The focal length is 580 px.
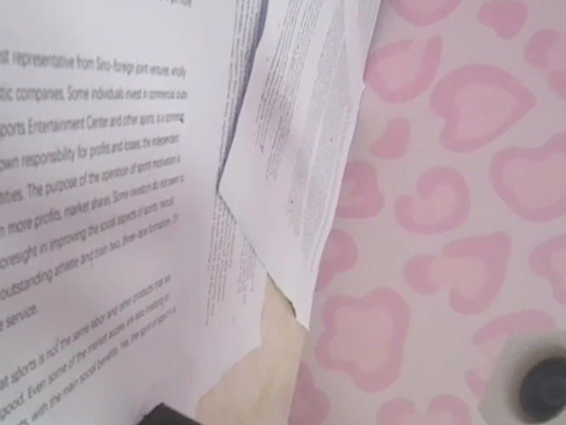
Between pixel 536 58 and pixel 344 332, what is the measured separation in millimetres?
265

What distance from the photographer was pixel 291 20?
1.040ft

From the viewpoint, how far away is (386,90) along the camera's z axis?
639 mm

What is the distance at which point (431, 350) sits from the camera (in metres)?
0.580

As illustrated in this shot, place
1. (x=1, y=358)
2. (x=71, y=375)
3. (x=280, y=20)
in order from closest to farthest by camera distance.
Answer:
(x=1, y=358) < (x=71, y=375) < (x=280, y=20)

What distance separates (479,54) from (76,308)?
0.550 metres

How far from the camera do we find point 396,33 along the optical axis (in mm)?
649

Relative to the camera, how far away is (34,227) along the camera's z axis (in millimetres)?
122

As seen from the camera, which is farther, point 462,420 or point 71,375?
point 462,420

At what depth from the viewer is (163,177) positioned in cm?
19.1

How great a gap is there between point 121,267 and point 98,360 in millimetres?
27

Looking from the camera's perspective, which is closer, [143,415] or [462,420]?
[143,415]

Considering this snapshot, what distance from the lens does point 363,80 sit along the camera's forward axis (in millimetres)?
643

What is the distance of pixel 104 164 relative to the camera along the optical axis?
5.95 inches

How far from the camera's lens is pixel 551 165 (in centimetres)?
60.2

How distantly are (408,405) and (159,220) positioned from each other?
1.440 ft

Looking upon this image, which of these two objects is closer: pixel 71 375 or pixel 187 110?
pixel 71 375

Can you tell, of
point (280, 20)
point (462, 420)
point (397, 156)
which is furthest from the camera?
point (397, 156)

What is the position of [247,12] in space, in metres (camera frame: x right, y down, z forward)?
(-0.018, -0.074, 0.256)

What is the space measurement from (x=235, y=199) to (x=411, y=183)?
0.369 meters

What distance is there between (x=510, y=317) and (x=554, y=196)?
9.9cm

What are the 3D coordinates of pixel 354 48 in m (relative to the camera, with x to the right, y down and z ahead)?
(0.045, -0.114, 0.520)

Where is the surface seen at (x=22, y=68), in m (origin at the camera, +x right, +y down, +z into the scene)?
(-0.052, -0.029, 0.114)
